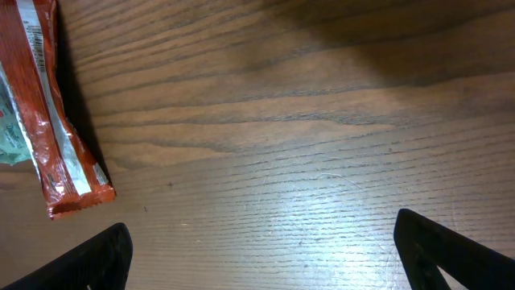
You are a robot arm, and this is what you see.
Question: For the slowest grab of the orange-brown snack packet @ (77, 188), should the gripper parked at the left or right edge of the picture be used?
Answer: Right.

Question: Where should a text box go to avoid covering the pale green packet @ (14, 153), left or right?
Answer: Right.

